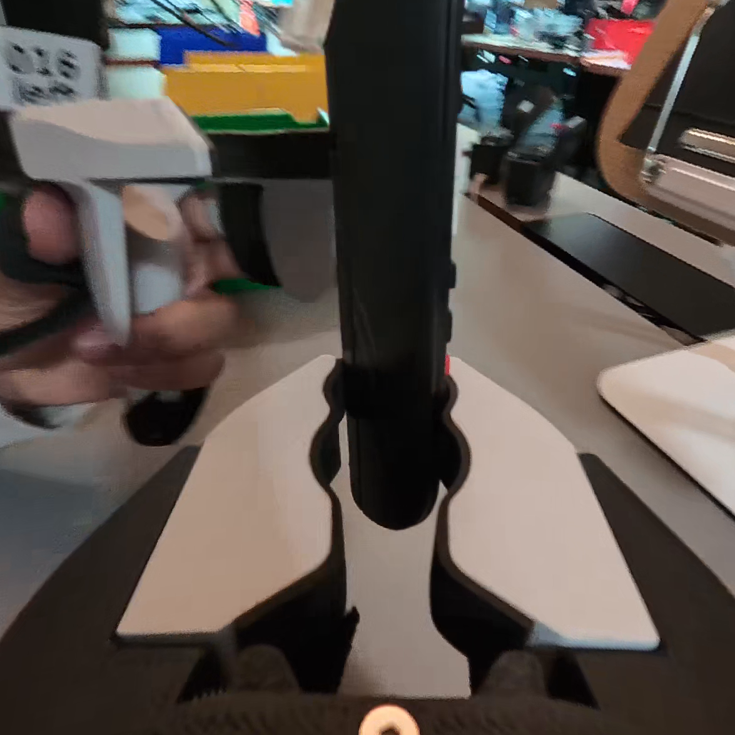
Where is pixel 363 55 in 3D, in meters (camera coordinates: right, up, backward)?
(0.000, 0.050, -0.085)

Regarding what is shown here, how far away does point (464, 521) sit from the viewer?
0.079m

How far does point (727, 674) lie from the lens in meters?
0.057

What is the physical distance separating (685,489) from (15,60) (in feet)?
1.141

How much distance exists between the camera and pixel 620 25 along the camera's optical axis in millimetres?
2110

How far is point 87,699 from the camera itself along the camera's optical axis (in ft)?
0.186

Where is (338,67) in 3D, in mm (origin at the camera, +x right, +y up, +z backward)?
(-4, 50, -88)

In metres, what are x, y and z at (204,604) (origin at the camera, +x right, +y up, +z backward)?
(-0.021, -0.032, -0.067)

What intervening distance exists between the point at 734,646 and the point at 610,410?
27.1 cm

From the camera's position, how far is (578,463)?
0.091 meters

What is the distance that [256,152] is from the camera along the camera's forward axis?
177 mm

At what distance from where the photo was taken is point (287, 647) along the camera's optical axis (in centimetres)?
7.1

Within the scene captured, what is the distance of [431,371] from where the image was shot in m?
0.109

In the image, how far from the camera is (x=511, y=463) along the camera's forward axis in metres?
0.091
